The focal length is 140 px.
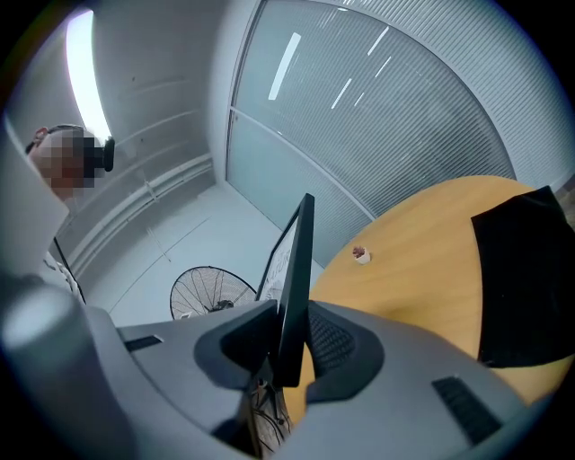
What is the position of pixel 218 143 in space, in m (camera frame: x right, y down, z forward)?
(-0.906, -1.146, 1.439)

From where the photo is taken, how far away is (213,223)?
182.7 centimetres

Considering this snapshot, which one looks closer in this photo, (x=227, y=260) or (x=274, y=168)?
(x=274, y=168)

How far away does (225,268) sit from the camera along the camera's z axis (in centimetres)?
162.4

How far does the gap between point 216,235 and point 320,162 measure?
1.60m

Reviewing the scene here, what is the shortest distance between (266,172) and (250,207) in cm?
80.7

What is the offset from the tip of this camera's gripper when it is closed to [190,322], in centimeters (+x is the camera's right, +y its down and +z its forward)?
(-4.8, -0.3, -4.9)

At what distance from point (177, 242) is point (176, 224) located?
0.939 ft

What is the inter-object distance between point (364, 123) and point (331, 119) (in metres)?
0.22

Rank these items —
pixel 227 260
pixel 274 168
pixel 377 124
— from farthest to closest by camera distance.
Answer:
1. pixel 227 260
2. pixel 274 168
3. pixel 377 124

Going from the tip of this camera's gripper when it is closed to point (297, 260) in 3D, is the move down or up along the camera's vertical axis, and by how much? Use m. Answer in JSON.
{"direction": "up", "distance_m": 0.028}

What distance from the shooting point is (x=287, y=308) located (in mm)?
103

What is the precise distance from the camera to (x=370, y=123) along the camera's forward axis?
62.2cm

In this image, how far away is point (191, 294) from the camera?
762 mm

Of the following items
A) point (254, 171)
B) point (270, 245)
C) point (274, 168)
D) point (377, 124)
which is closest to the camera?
point (377, 124)

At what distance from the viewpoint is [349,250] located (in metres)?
0.78

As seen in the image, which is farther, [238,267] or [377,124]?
[238,267]

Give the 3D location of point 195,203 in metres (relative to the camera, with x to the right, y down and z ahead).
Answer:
(-1.480, -0.460, 1.864)

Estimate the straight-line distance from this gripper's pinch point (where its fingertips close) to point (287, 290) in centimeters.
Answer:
0.8

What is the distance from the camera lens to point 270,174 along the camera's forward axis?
138.1 cm

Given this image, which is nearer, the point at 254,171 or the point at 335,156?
the point at 335,156

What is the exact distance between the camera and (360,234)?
0.79 meters

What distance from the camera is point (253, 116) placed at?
100.5 centimetres

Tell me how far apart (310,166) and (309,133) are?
268 mm

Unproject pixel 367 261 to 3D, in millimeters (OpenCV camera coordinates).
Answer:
(328, 122, 516)

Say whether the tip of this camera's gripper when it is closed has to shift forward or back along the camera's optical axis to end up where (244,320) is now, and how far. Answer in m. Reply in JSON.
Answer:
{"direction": "back", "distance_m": 0.033}

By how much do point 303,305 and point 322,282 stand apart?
700 millimetres
